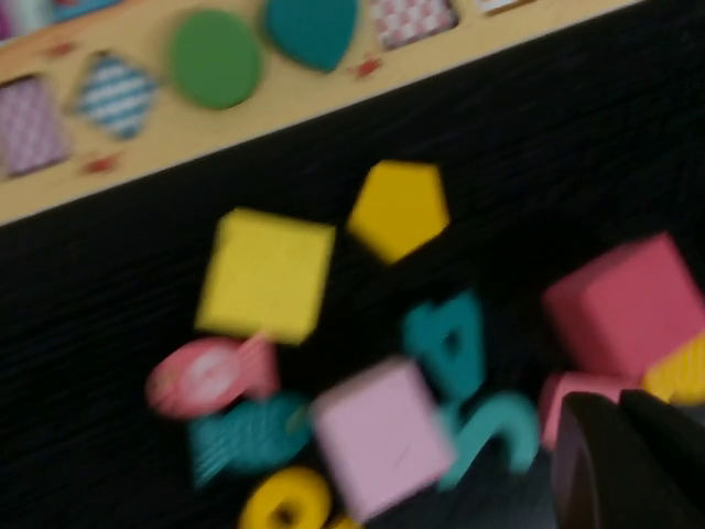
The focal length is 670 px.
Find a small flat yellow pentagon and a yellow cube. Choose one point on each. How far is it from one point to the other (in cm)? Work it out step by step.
Small flat yellow pentagon: at (400, 207), depth ~ 25.0 cm
Yellow cube: at (264, 277), depth ~ 23.2 cm
Gap across the image ~ 5.5 cm
Depth gap = 25.0 - 23.2 = 1.8 cm
Total distance = sqrt(gap across the image**2 + depth gap**2) = sqrt(5.5**2 + 1.8**2) = 5.8 cm
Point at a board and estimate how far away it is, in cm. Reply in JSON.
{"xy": [275, 98], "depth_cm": 25.5}
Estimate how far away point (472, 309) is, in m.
0.26
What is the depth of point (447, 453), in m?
0.22
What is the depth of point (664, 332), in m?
0.25
